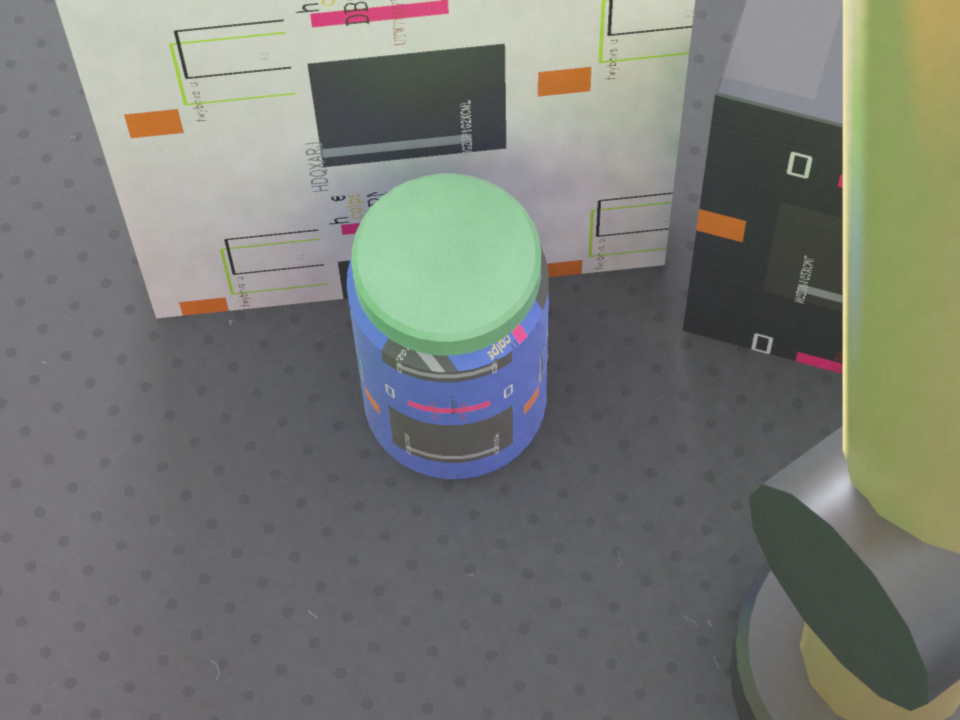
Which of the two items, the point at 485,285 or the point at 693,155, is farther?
the point at 693,155

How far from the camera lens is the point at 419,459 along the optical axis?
0.876m

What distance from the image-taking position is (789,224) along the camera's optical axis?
0.820 m

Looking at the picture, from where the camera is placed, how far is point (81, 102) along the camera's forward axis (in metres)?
0.967

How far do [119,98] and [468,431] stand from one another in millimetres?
174

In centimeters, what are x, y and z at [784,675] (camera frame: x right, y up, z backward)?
(10.6, -11.0, -82.2)

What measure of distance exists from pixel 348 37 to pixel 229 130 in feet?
0.217

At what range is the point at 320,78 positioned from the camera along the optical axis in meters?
0.781

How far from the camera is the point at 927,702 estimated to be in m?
0.686

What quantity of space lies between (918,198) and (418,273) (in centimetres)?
28.1

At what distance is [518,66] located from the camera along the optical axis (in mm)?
787

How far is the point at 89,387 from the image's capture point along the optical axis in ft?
2.992

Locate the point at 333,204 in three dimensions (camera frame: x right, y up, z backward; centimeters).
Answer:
(-5.3, 5.6, -85.8)

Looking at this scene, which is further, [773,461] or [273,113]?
[773,461]

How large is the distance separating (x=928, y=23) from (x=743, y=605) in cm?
37.9

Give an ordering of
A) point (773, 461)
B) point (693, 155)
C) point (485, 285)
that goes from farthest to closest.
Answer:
1. point (693, 155)
2. point (773, 461)
3. point (485, 285)

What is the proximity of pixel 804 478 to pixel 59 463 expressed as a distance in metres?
0.331

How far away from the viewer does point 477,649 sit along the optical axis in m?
0.864

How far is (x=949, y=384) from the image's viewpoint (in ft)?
1.961

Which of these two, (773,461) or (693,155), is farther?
(693,155)

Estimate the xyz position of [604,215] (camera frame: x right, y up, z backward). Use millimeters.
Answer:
(47, 54, -888)

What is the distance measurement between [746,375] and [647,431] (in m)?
0.045

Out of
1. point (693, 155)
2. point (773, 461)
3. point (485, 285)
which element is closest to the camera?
point (485, 285)
